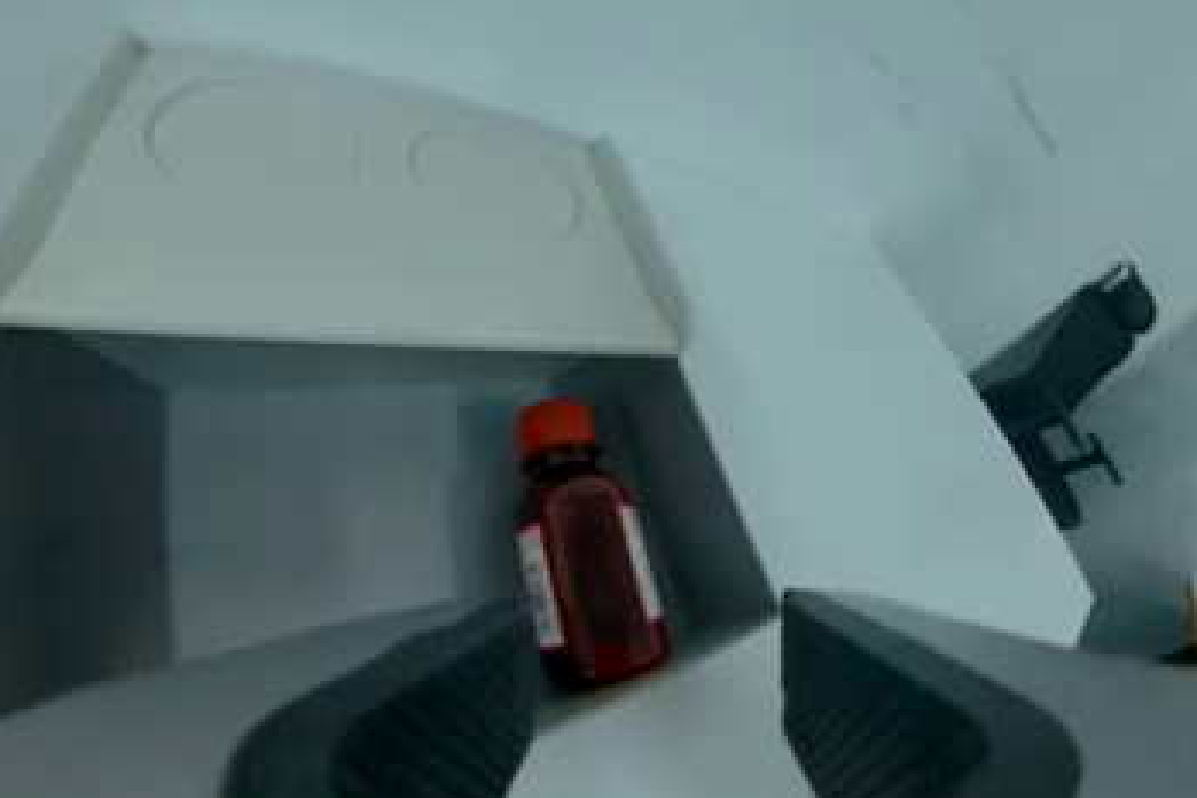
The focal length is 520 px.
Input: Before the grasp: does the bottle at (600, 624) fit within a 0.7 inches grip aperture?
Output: No.
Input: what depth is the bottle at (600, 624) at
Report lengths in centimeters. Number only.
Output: 15.0
